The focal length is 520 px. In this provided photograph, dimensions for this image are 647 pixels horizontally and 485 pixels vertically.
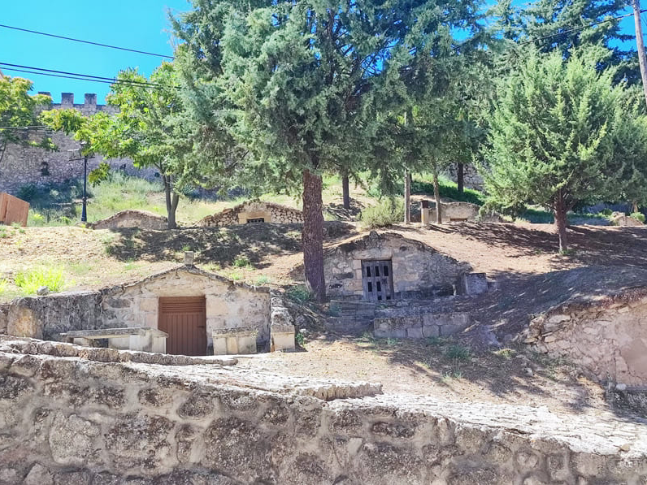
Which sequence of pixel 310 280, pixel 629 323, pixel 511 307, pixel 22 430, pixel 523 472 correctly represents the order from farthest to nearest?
1. pixel 310 280
2. pixel 511 307
3. pixel 629 323
4. pixel 523 472
5. pixel 22 430

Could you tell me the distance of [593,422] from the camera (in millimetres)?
5207

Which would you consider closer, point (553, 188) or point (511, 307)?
point (511, 307)

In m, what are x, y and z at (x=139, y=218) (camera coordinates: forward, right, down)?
(24.38, -8.62, -1.10)

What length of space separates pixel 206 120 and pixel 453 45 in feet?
18.6

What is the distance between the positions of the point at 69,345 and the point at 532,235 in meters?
17.5

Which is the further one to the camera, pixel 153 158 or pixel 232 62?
pixel 153 158

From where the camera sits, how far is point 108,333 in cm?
766

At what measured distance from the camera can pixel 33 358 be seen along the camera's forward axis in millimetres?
2549

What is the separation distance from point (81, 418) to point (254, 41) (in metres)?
9.37

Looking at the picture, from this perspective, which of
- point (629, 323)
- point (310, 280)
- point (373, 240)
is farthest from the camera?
point (373, 240)

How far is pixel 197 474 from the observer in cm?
260

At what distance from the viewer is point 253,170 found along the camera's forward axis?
1176cm

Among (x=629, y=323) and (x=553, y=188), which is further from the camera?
(x=553, y=188)

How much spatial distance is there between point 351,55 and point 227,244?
8.30m

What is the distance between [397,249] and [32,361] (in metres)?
12.4

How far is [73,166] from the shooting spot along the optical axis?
3747 centimetres

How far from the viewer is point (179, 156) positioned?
13104 millimetres

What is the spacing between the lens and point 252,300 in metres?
10.6

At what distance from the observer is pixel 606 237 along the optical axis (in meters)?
17.9

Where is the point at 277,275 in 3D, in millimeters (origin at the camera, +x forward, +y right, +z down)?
(14201, -1252, 908)

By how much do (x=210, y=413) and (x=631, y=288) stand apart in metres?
7.93

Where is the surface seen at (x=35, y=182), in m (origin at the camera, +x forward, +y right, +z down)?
(36.31, -20.09, -4.19)
